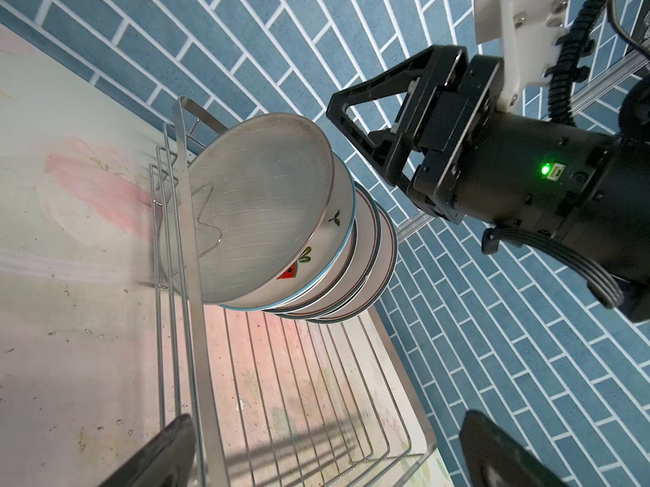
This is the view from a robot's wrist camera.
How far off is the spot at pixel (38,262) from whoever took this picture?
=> about 21.6 centimetres
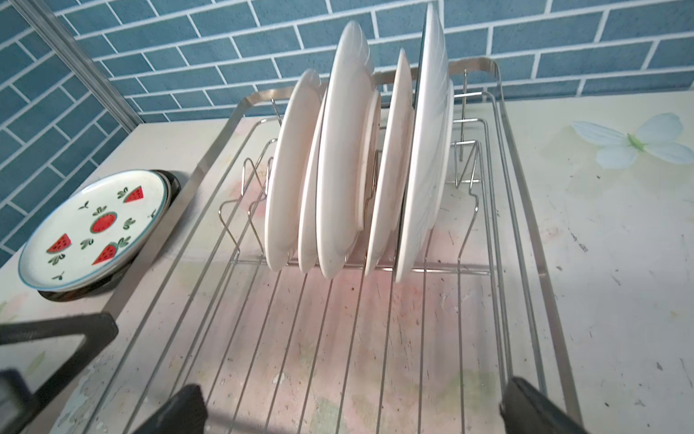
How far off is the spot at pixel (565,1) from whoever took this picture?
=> about 37.0 centimetres
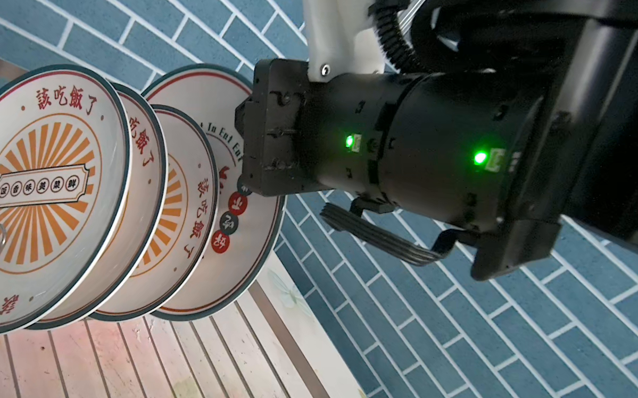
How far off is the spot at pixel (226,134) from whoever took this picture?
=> about 29.5 centimetres
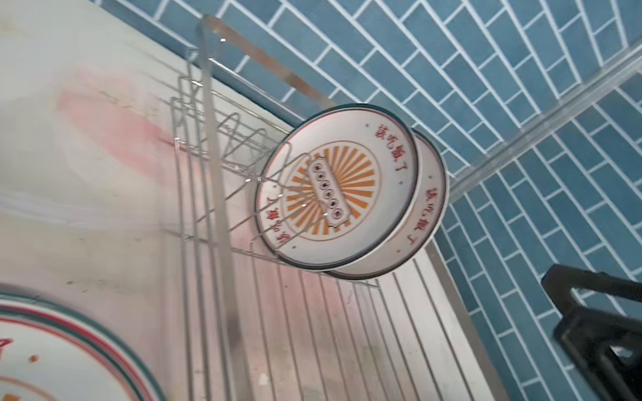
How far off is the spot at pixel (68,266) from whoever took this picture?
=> about 25.1 centimetres
